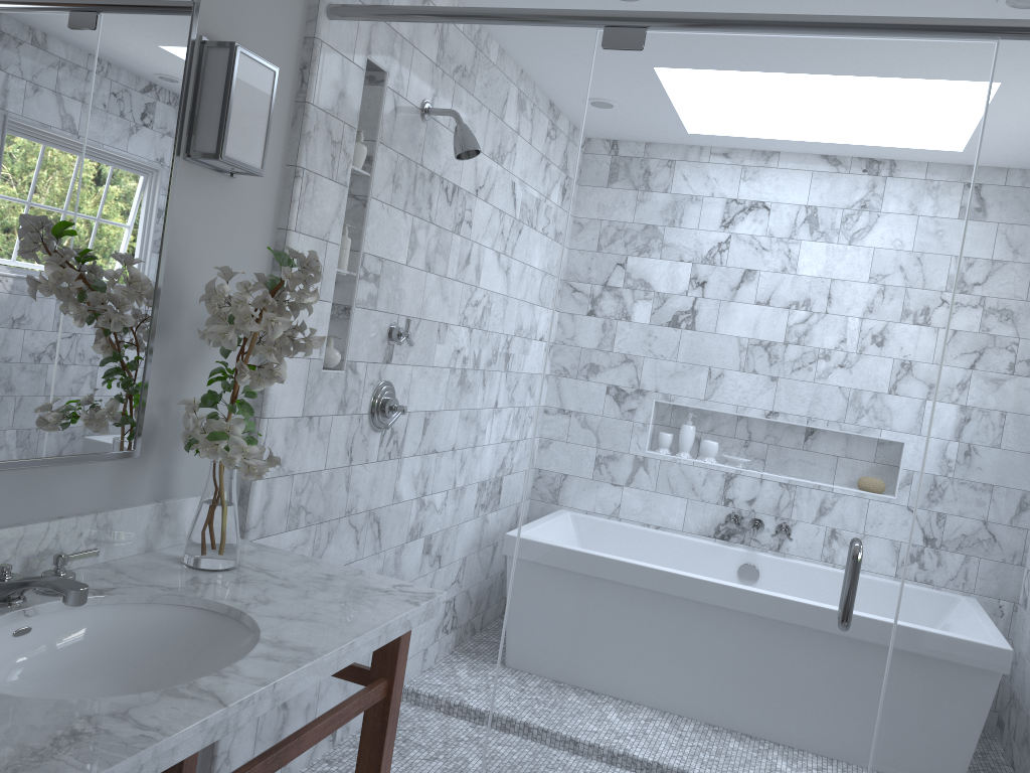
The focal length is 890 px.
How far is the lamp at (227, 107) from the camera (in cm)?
198.8
